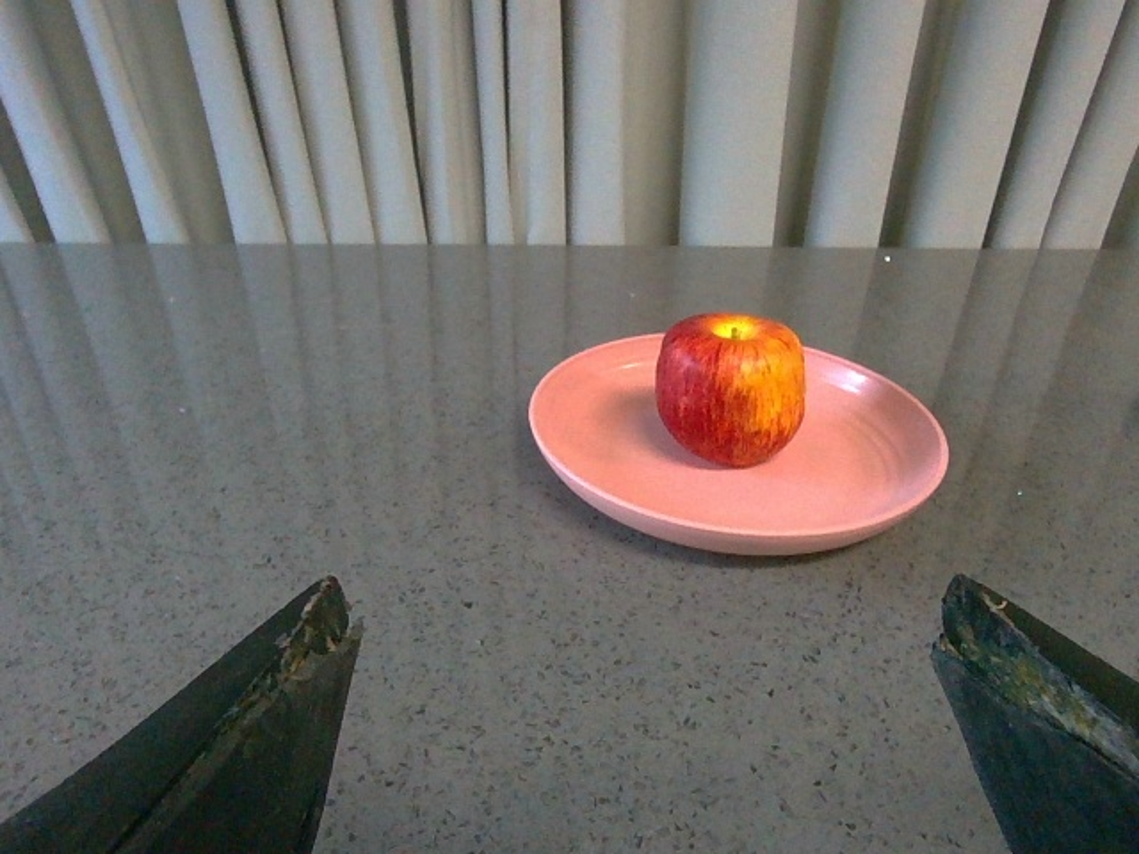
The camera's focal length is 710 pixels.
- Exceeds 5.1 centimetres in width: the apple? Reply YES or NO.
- YES
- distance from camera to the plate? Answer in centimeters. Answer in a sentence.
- The plate sits about 34.1 centimetres away.
